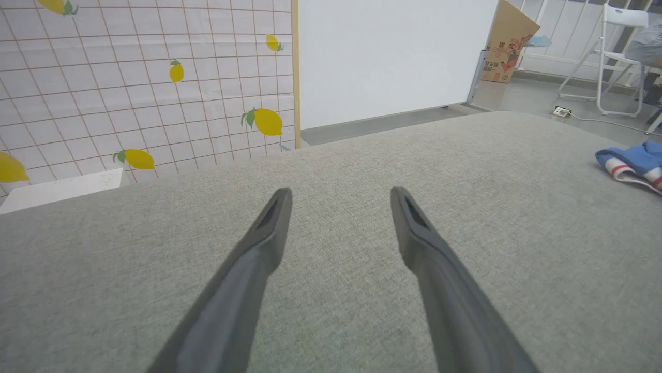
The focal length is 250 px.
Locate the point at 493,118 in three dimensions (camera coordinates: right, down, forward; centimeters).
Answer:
(28.3, -10.2, 43.4)

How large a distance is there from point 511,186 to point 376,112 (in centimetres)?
89.5

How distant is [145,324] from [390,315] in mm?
108

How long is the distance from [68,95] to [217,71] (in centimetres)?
27.6

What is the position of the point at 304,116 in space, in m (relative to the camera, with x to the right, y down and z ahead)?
(-0.088, -0.215, 0.907)

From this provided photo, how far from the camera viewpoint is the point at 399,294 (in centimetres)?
12.3

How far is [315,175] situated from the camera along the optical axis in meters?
0.22

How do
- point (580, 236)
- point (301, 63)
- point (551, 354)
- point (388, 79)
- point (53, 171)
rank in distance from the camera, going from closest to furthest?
point (551, 354)
point (580, 236)
point (53, 171)
point (301, 63)
point (388, 79)

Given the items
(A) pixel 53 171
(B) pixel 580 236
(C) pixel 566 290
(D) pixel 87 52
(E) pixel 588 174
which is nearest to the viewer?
(C) pixel 566 290

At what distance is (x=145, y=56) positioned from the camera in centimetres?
48.7

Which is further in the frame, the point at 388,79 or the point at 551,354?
the point at 388,79

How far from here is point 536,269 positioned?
5.66 inches

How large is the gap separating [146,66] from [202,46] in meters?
0.12

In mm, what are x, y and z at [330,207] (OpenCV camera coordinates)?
(1, 21, 177)

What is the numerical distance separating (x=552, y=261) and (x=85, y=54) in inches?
27.61

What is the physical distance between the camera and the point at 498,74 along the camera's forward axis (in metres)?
2.12

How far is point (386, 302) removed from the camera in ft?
0.39

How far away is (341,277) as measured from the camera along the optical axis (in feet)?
0.42

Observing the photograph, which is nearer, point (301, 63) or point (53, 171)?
point (53, 171)

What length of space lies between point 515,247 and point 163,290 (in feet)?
0.67

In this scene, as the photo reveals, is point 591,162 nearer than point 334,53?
Yes

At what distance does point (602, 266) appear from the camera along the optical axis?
149 millimetres

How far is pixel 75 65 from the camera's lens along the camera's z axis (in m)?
0.44
